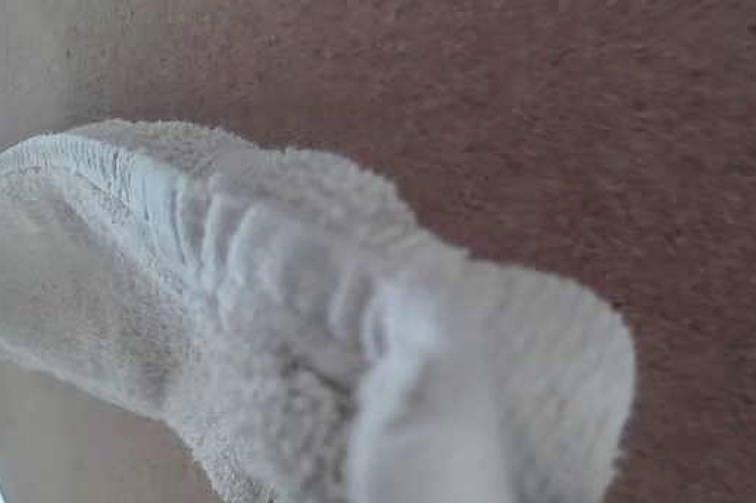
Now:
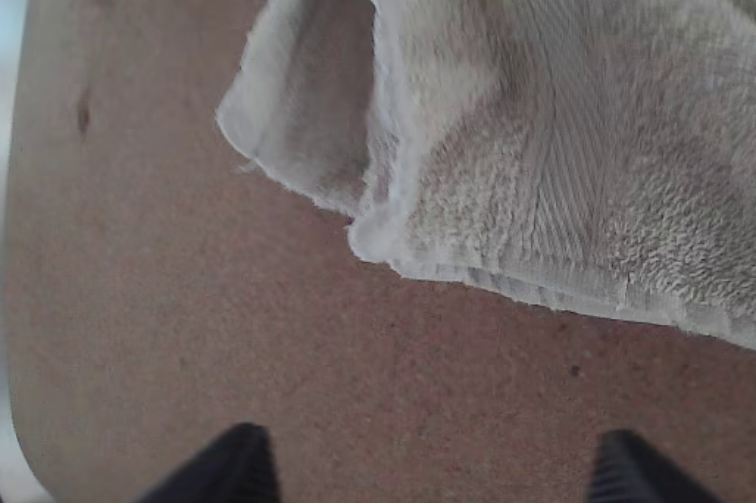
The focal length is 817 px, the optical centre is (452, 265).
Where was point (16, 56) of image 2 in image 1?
out of view
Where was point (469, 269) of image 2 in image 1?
moved
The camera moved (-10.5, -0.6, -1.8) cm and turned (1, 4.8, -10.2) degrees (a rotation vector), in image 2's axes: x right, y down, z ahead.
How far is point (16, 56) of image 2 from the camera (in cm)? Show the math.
In image 1: out of view, so can't triangulate
Estimated depth ≈ 45.2 cm
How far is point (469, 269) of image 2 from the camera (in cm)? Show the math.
In image 1: it moved, so can't triangulate
Estimated depth ≈ 19.1 cm
